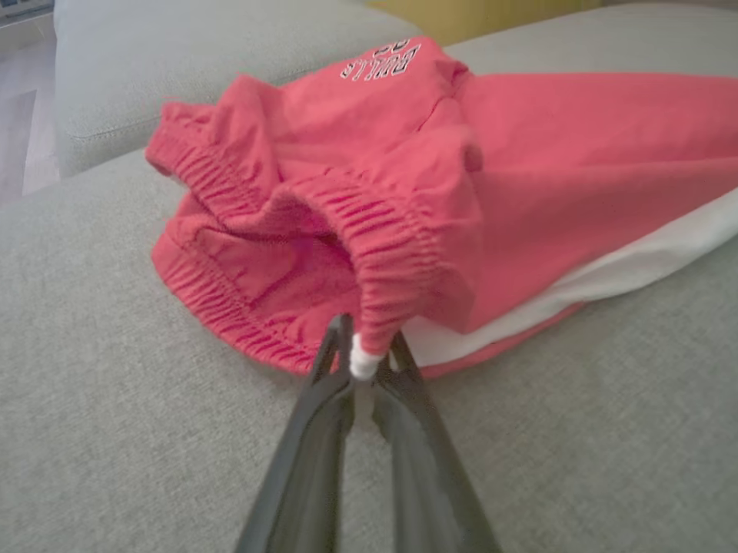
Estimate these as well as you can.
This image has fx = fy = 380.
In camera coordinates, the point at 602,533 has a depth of 98 millimetres.
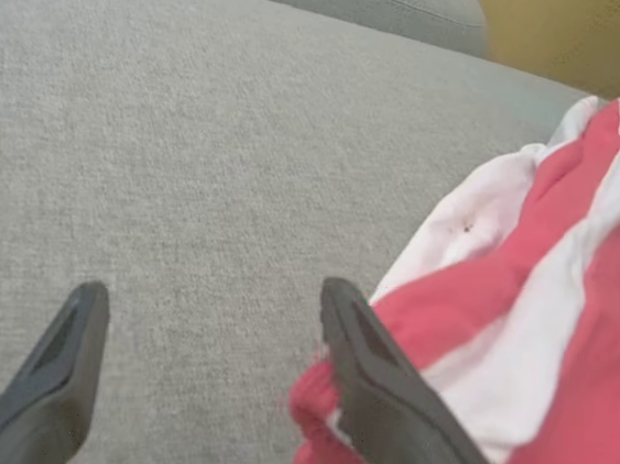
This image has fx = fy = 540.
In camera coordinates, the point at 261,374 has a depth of 143 millimetres.
